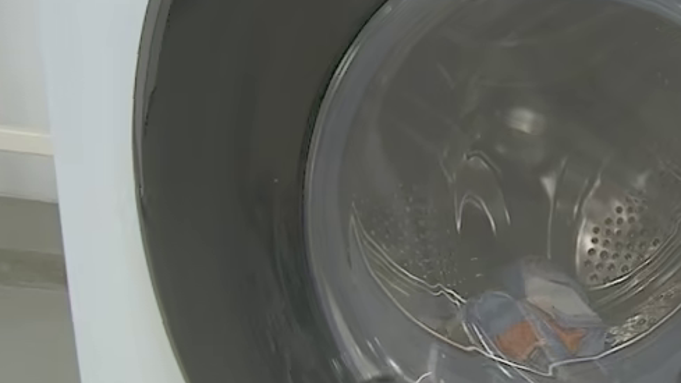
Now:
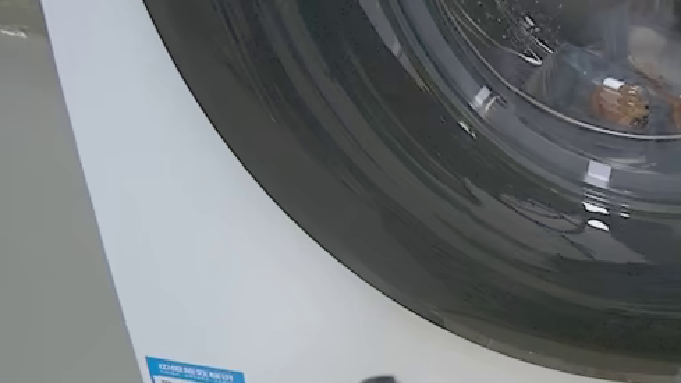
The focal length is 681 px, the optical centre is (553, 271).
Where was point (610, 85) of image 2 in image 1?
[515, 323]
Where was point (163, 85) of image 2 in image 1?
[166, 358]
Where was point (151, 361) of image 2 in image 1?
out of view
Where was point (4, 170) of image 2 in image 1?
out of view
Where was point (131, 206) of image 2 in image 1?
out of view
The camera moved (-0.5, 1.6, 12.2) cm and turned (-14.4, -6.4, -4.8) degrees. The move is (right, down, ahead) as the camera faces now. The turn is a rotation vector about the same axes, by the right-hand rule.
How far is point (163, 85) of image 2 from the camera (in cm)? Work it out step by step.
In image 1: (166, 358)
Lens distortion: small
Corrected for the turn = (166, 358) rotated by (14.4, 6.4, 4.8) degrees = (261, 158)
Disparity in x = 261 - 163 = 98 px
Pixels from centre = 261 - 553 = -292 px
Depth = (focal length * move right - pixels from centre * move ahead) / disparity = (681 * (-0.5) - (-292) * 12.2) / 98 = (-340.5 - (-3562.4)) / 98 = 3221.9 / 98 = 32.9 cm
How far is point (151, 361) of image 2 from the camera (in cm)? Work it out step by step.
In image 1: out of view, so can't triangulate
Depth: about 46.1 cm
